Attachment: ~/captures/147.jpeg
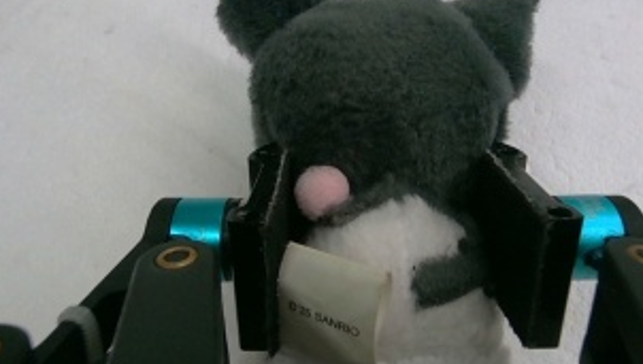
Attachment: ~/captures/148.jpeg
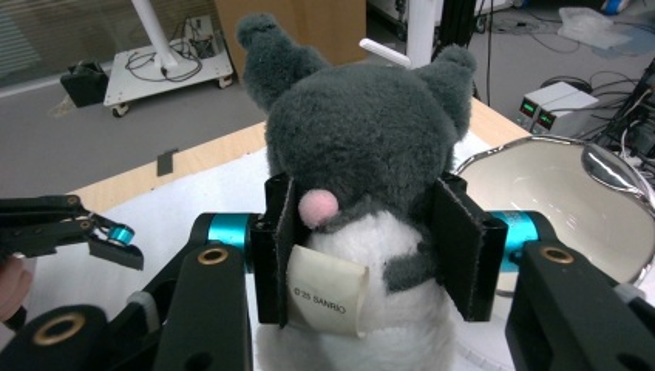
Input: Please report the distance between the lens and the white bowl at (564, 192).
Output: 251 mm
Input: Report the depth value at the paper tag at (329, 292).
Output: 72 mm
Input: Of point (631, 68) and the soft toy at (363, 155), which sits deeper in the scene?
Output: Point (631, 68)
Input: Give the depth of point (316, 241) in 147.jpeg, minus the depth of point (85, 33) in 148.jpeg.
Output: -2009 mm
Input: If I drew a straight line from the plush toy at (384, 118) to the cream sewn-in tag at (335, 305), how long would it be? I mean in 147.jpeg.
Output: 31 mm
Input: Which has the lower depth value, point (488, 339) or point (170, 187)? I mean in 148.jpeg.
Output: Point (488, 339)
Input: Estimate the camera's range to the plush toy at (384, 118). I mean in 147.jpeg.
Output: 78 mm
